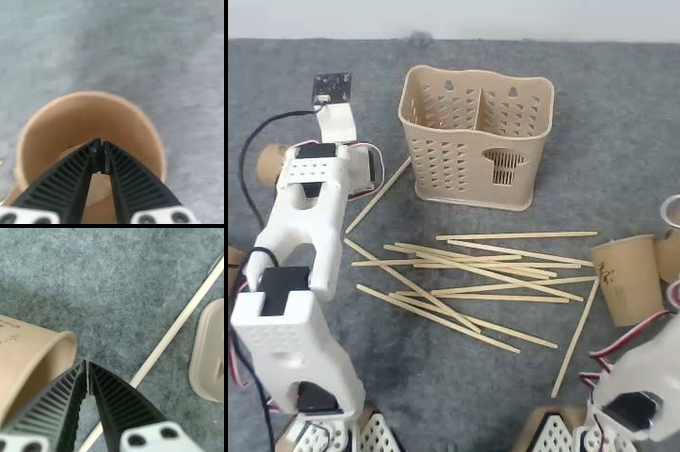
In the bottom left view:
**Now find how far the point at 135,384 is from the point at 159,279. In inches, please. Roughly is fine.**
3in

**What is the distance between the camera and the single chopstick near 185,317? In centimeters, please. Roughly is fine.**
15cm

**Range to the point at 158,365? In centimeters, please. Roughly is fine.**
16cm

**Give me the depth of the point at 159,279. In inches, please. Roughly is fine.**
6in

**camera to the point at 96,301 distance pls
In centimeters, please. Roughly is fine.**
15cm

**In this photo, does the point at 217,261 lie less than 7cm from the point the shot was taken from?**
No

